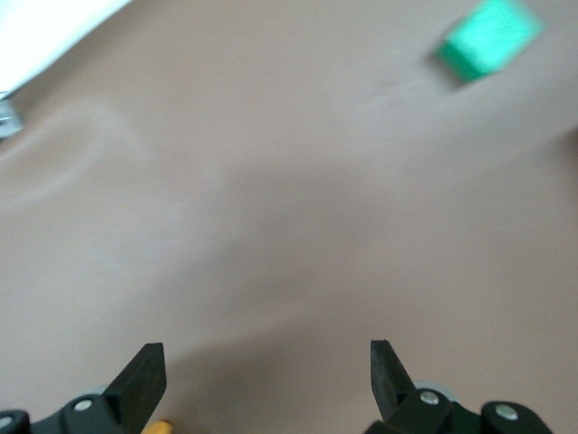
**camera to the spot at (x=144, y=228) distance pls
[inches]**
16.8 in

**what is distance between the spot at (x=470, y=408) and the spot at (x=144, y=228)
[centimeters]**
45.9 cm

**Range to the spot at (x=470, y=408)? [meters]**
0.429 m

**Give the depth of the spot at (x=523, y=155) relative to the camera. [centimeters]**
35.9 cm

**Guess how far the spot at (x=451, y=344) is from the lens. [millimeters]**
414 mm

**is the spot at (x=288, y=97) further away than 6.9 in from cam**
yes

